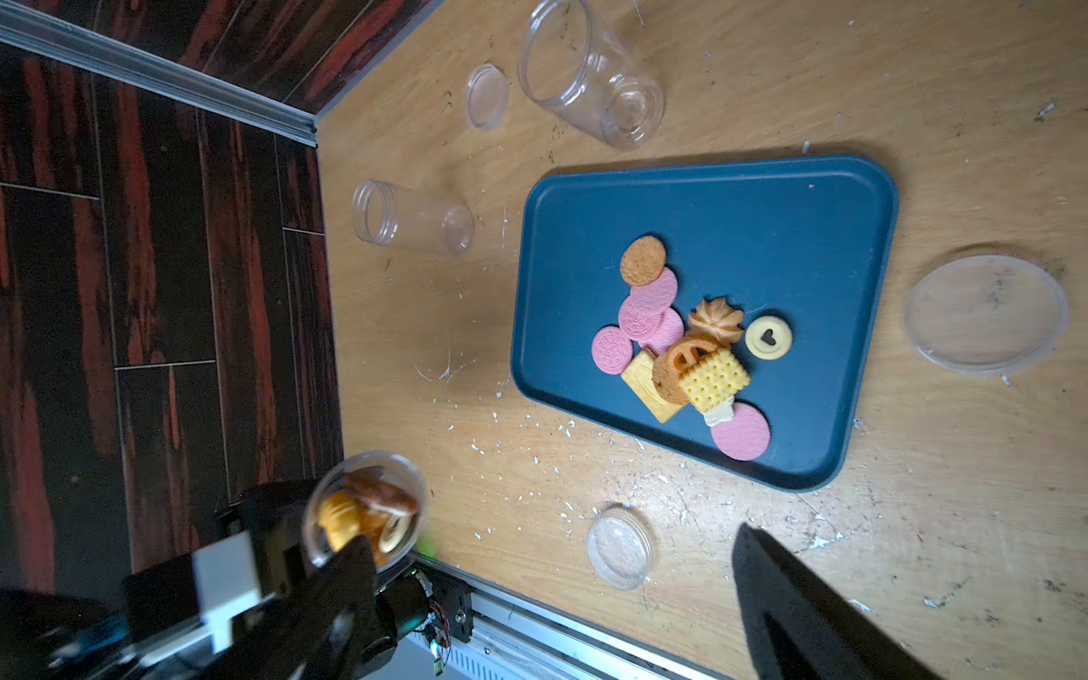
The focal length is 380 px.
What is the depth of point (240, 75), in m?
0.626
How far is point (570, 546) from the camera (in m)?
0.411
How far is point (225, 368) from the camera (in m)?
0.645
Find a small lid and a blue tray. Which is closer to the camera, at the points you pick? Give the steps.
Small lid: at (987, 307), depth ≈ 22.0 cm
Blue tray: at (776, 232), depth ≈ 28.0 cm
Comparison: 22.0 < 28.0
Answer: small lid
